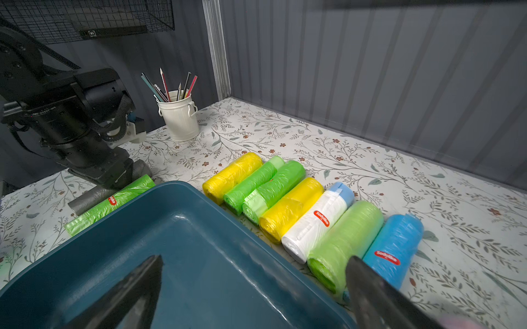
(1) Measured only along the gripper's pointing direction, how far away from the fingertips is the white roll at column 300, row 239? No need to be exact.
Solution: 13 centimeters
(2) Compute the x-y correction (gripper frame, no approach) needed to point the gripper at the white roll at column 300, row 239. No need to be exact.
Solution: right: 6 centimeters, down: 12 centimeters
